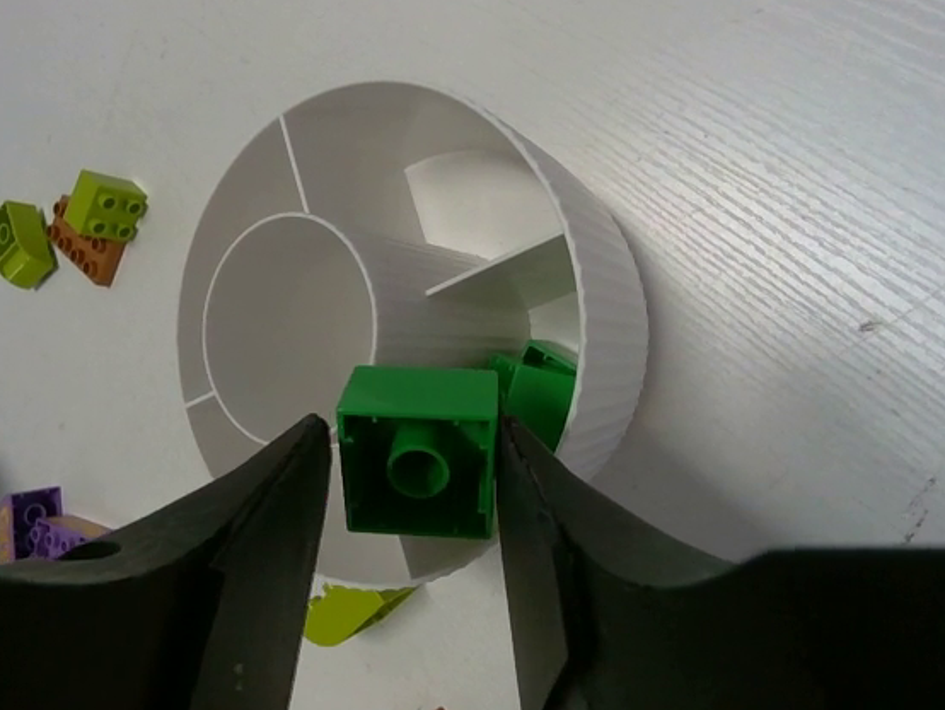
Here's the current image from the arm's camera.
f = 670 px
Is the yellow-green lego near (108, 205) to the left or right of the gripper in the image? Format: JSON
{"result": "left"}

Would the fingertips stop short of being level with the yellow-green lego near (108, 205) if the gripper moved 41 cm the way it points? Format: JSON
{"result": false}

State whether the purple lego near (24, 507) appears to the right or left of the fingertips in the image. Format: JSON
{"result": "left"}

do the fingertips overshoot the purple lego near (24, 507) when the gripper goes 14 cm forward? Format: JSON
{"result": true}

